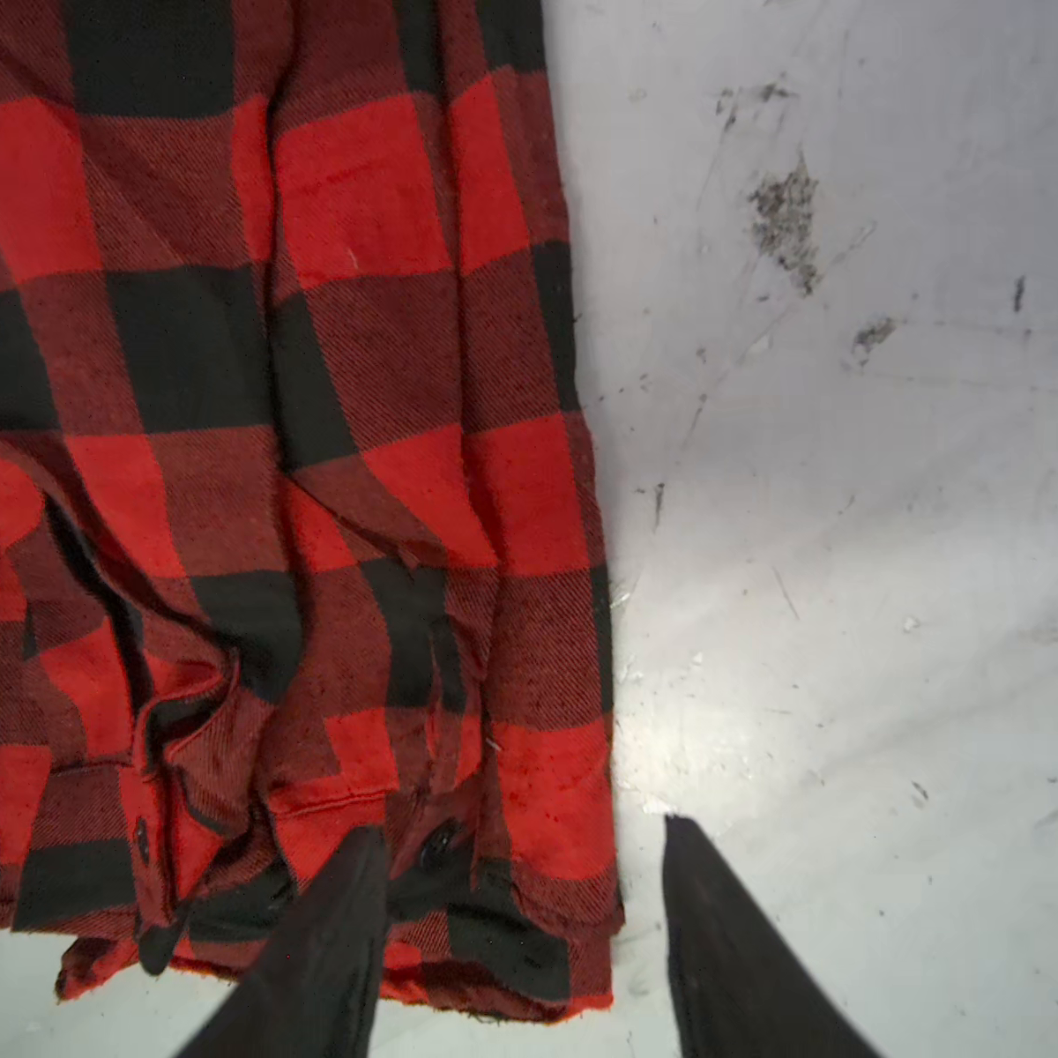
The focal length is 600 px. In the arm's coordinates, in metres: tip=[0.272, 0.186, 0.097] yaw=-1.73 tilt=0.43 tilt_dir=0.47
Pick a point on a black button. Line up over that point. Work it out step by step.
Black button: pixel (441, 839)
Going straight down, the gripper lands at: (576, 684)
Error right in the picture: about -0.036 m
Error up in the picture: about -0.042 m
Picture right, in the arm's axes = (cos(yaw), sin(yaw)) = (cos(-1.73), sin(-1.73)) = (-0.159, -0.987)
Picture up, in the arm's axes = (-sin(yaw), cos(yaw)) = (0.987, -0.159)
Move = error right * picture right + error up * picture up = -0.036 * (-0.159, -0.987) + (-0.042) * (0.987, -0.159) = (-0.036, 0.042) m
Target = tip + move = (0.272, 0.186) + (-0.036, 0.042) = (0.236, 0.228) m
Length of the move = sqrt((-0.036)^2 + 0.042^2) = 0.055 m
Lined up before moving (within 0.02 m)? 0.055 >= 0.02, so no
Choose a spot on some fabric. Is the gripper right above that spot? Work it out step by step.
Fabric: pixel (223, 214)
Going straight down, the gripper lands at: (576, 684)
Error right in the picture: about -0.088 m
Error up in the picture: about 0.113 m
Picture right, in the arm's axes = (cos(yaw), sin(yaw)) = (cos(-1.73), sin(-1.73)) = (-0.159, -0.987)
Picture up, in the arm's axes = (-sin(yaw), cos(yaw)) = (0.987, -0.159)
Move = error right * picture right + error up * picture up = -0.088 * (-0.159, -0.987) + 0.113 * (0.987, -0.159) = (0.126, 0.069) m
Target = tip + move = (0.272, 0.186) + (0.126, 0.069) = (0.398, 0.255) m
Length of the move = sqrt(0.126^2 + 0.069^2) = 0.144 m
Lined up (within 0.02 m)? 0.144 >= 0.02, so no
